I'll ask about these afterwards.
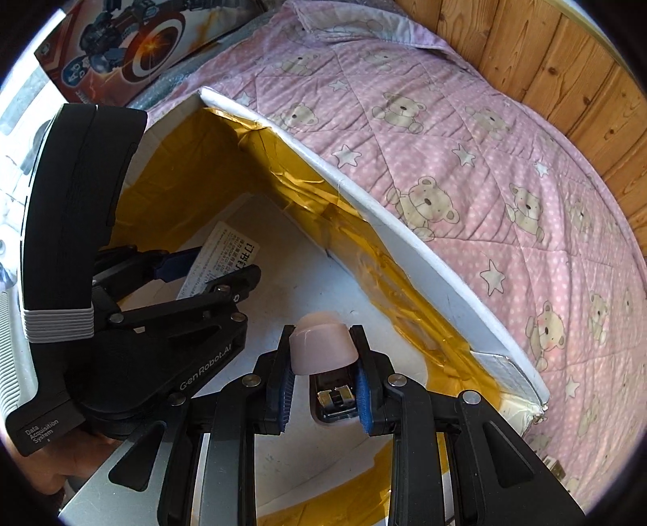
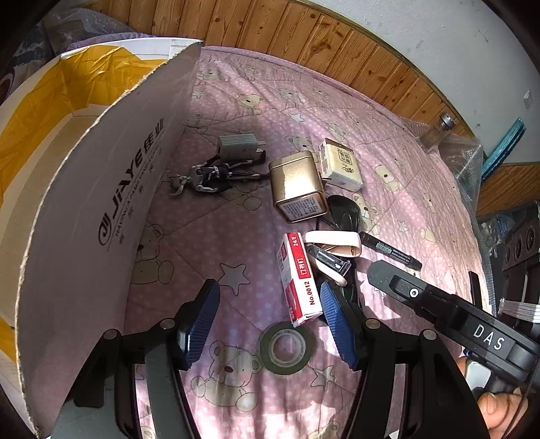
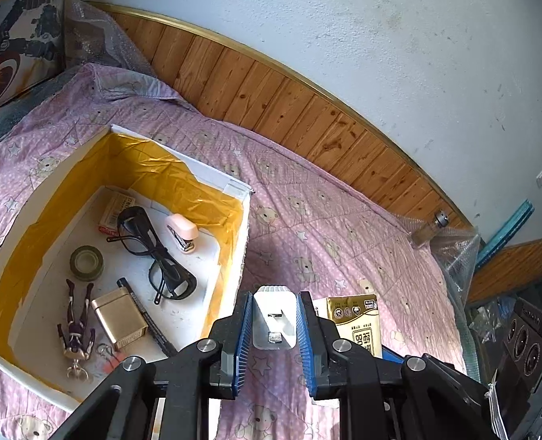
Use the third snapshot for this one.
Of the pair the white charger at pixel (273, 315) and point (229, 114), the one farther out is point (229, 114).
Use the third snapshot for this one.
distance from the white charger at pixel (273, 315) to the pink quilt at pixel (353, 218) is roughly 62.0 cm
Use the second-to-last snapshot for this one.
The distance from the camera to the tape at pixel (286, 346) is 15.4 cm.
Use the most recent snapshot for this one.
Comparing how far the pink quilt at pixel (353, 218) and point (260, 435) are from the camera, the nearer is point (260, 435).
